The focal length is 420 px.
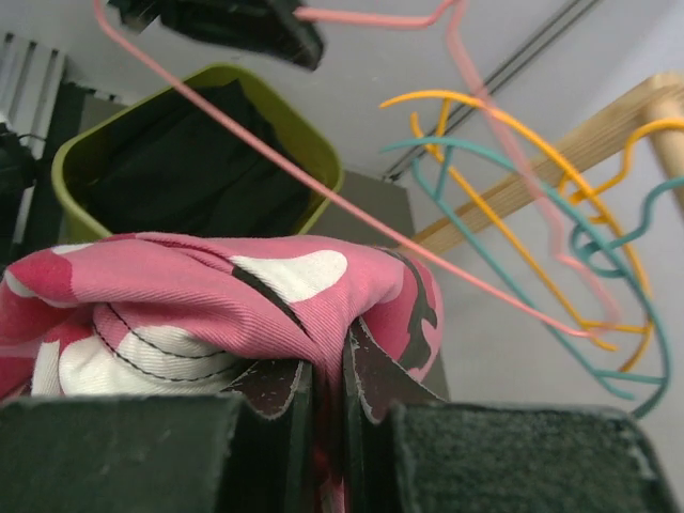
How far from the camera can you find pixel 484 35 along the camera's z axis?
2.499ft

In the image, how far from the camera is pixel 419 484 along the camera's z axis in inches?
1.19

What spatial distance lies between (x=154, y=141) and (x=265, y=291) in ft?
1.510

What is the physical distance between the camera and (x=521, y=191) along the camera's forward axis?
44.7 cm

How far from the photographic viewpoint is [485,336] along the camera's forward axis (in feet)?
2.640

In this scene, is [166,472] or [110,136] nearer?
[166,472]

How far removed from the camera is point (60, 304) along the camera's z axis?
9.4 cm

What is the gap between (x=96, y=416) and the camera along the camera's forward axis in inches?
1.32

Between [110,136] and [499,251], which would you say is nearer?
[110,136]

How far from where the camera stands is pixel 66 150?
46.3cm

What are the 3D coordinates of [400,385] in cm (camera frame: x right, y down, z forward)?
(1.1, 2.4, 8.1)

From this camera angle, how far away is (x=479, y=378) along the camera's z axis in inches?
31.61

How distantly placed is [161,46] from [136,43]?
0.040 meters

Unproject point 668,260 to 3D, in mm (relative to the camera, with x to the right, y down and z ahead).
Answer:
(449, 0, 568)

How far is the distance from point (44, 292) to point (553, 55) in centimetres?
89.0

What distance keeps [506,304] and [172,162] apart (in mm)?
612

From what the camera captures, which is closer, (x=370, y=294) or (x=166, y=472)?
(x=166, y=472)

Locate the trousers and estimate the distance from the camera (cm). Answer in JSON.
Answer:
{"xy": [215, 290], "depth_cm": 9.6}
